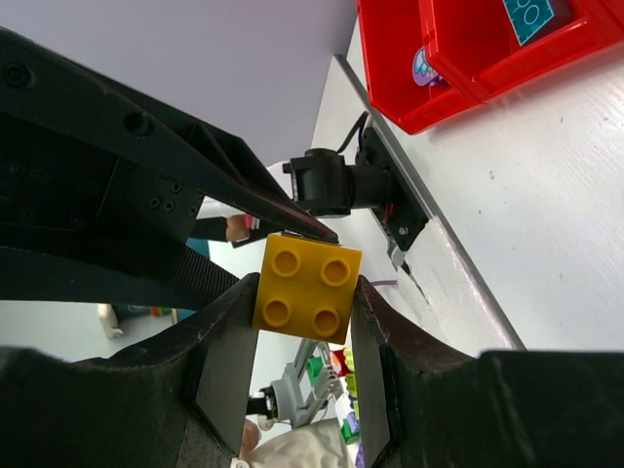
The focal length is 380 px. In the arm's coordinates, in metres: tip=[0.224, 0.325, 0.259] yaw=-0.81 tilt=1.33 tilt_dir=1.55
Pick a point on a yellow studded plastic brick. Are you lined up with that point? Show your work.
Yellow studded plastic brick: at (309, 283)
Spot straight below the gripper: right of the image
Offset right in the image: about 0.018 m (as if seen from straight overhead; perspective puts the point's pixel left of the landing spot)
Offset up in the image: about 0.003 m
Image right, in the arm's axes = (cos(yaw), sin(yaw)) = (cos(-0.81), sin(-0.81)) = (0.689, -0.724)
Image up, in the arm's axes = (-sin(yaw), cos(yaw)) = (0.724, 0.689)
Move = offset right * image right + offset up * image up = 0.018 * (0.689, -0.724) + 0.003 * (0.724, 0.689) = (0.015, -0.011) m
Goal = tip + move = (0.224, 0.325) + (0.015, -0.011) = (0.239, 0.314) m
Length of the move = sqrt(0.015^2 + (-0.011)^2) = 0.019 m
Lined up (within 0.02 m)? 0.019 < 0.02, so yes
